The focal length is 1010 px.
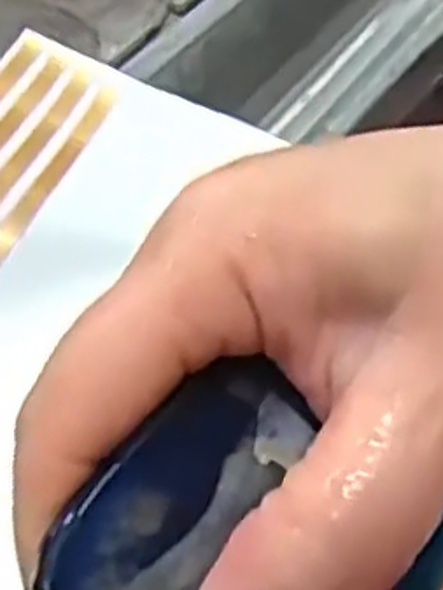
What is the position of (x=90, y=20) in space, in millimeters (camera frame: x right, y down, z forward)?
(-81, -171, 637)

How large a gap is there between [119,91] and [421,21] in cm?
25.0

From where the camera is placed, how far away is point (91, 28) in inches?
24.76

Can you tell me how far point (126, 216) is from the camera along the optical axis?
50.2cm

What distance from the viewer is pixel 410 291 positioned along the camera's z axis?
154mm

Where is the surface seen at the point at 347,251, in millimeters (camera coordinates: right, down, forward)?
(19, -7, 154)

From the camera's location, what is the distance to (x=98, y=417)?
15.8 centimetres

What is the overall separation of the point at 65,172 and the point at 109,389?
34.2 cm

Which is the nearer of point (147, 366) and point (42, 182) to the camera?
point (147, 366)

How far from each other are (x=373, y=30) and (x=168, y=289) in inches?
20.78

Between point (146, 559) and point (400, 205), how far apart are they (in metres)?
0.067

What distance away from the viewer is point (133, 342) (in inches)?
6.20

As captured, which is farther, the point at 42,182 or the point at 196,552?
the point at 42,182

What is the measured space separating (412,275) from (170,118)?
0.369m

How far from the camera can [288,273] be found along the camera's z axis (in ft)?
0.509

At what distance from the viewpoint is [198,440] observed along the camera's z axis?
0.164m

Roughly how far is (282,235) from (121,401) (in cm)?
3.5

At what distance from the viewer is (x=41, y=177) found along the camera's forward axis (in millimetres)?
480

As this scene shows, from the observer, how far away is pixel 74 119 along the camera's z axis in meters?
0.490

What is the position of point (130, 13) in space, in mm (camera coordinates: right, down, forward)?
(-57, -177, 642)
